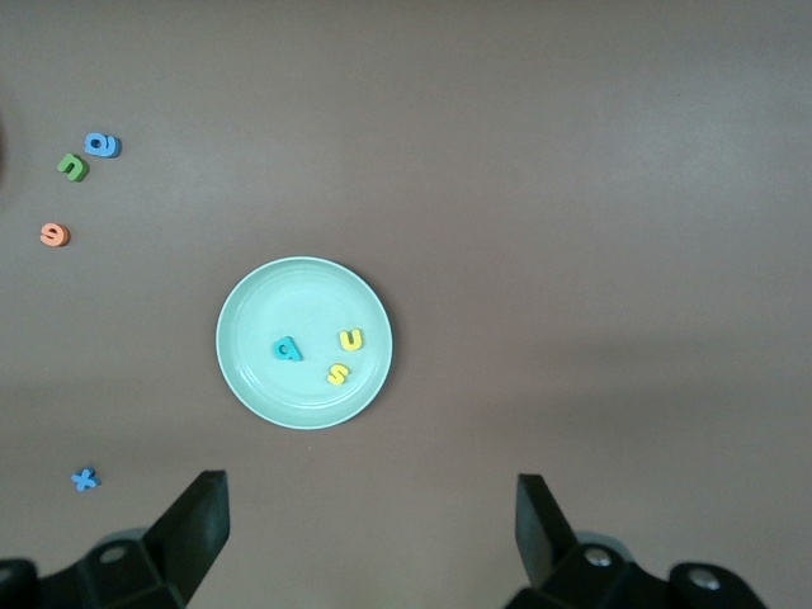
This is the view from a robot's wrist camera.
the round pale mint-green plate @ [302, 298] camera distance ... 56.3 cm
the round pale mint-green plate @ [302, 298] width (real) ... 19.9 cm
